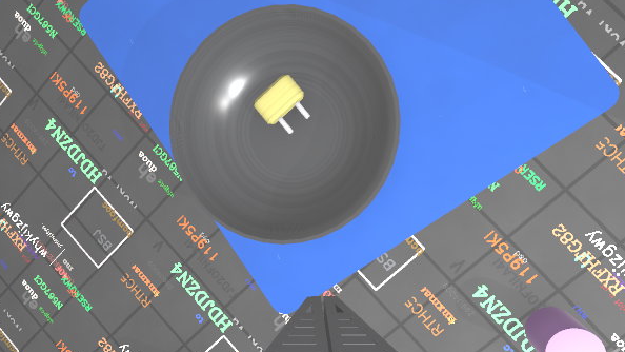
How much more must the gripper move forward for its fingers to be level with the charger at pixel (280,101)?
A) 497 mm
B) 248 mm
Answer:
B) 248 mm
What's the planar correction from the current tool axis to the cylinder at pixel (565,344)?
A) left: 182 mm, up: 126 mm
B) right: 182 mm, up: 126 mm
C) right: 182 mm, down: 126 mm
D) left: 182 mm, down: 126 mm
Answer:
C) right: 182 mm, down: 126 mm
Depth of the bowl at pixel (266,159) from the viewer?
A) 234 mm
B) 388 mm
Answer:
B) 388 mm
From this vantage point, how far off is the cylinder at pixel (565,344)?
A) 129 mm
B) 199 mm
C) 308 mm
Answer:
C) 308 mm
